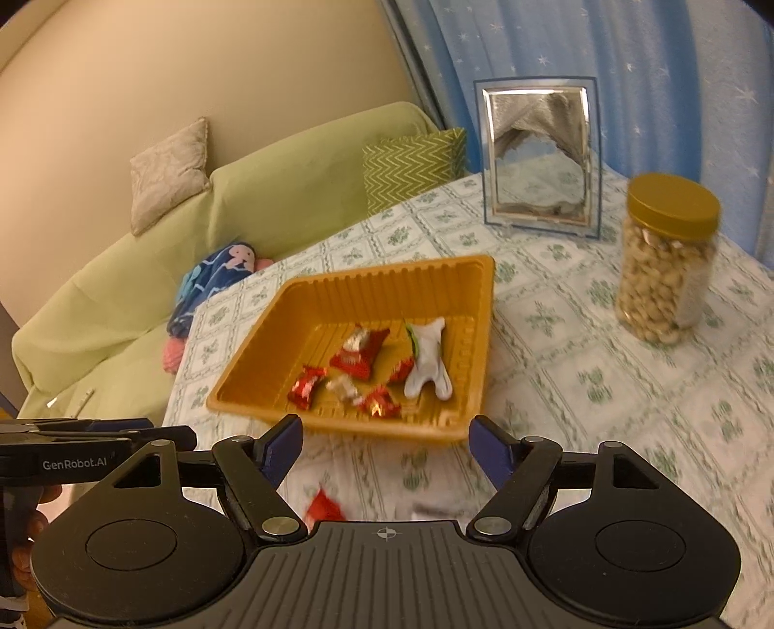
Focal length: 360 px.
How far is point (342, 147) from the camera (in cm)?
126.2
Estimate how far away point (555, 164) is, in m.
0.398
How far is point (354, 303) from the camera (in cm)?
44.0
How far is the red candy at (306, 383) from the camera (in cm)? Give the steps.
Actual size ≈ 4.7 cm
Edge pixels: (296, 405), (315, 367)
Size in the image = √((315 − 296)² + (405 − 367)²) = 42 px
Distance from the camera = focal length × actual size ÷ size in the image = 360 × 4.7 ÷ 42 = 40.3 cm
